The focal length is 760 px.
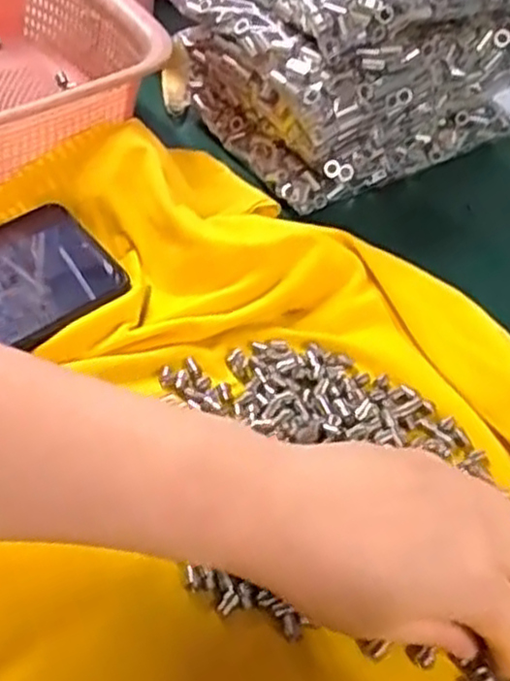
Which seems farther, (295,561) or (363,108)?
(363,108)

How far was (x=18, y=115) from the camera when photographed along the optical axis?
0.405 metres

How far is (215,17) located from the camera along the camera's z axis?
0.480 meters

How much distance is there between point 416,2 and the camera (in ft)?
1.453

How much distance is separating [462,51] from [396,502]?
0.307 metres

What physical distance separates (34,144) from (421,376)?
0.839 ft

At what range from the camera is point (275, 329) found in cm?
42.8

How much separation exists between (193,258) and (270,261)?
4.3 cm

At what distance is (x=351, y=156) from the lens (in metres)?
0.479

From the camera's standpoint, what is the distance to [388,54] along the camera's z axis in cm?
44.9

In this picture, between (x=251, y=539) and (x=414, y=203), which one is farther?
(x=414, y=203)

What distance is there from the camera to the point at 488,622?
0.921ft

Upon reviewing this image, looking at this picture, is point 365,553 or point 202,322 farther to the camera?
point 202,322

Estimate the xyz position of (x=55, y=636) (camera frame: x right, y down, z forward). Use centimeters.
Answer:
(-7.9, 11.8, 29.6)

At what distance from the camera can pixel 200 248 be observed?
0.427 meters

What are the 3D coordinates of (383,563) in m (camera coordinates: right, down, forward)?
(0.043, 0.075, 0.264)

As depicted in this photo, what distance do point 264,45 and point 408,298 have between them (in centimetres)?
16.9

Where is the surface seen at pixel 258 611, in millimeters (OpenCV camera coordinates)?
(1, 112, 318)

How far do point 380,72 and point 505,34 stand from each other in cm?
10.2

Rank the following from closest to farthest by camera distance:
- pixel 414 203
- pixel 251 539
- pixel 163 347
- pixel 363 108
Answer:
pixel 251 539 → pixel 163 347 → pixel 363 108 → pixel 414 203

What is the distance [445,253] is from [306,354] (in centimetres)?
22.2

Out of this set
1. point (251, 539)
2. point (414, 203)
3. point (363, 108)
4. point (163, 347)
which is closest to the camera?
point (251, 539)

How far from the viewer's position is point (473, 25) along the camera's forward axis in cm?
48.0
